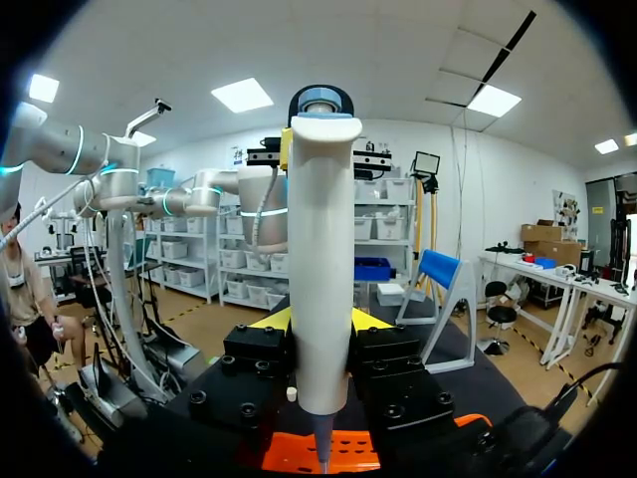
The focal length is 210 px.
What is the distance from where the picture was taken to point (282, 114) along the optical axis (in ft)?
8.426

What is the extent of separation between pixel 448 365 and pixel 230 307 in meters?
2.684

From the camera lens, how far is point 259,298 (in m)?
2.373

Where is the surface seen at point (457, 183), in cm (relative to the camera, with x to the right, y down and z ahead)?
(186.9, -67.7, 243.9)

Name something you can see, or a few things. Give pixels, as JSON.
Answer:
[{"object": "white pipette", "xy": [319, 269]}]

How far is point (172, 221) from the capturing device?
265.6cm

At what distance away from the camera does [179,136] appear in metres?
2.831

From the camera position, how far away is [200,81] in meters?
1.545

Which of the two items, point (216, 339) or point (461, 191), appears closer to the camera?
point (216, 339)

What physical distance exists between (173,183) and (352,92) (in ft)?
11.481

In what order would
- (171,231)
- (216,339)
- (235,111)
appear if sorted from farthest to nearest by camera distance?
1. (171,231)
2. (235,111)
3. (216,339)

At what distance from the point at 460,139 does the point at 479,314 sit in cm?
247.2

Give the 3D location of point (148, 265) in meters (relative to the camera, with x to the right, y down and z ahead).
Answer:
(-1.477, 0.280, 1.311)

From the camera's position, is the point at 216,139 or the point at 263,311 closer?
the point at 263,311

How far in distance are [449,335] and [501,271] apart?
2771mm

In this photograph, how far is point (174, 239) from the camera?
121.85 inches

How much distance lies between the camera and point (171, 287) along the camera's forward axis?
9.408ft

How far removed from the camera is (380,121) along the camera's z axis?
8.559 ft
